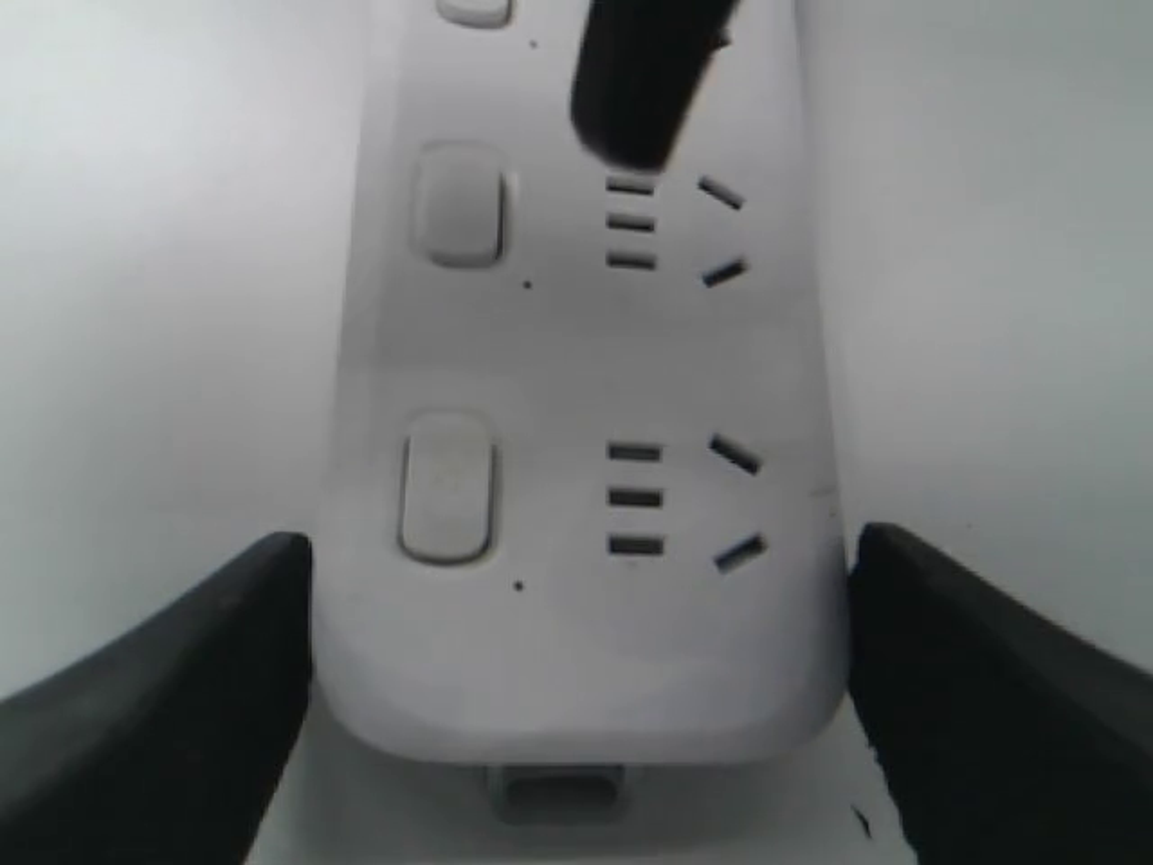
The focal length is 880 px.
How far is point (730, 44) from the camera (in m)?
0.15
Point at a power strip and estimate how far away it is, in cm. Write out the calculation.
Pixel: (645, 604)
Edges: (337, 382), (826, 382)
Span in pixels = 826 - 337 = 489 px
True span ~ 7.0 cm
Distance = focal length * true span / span in pixels = 880 * 7.0 / 489 = 12.6 cm
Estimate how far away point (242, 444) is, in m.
0.14
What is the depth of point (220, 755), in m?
0.09
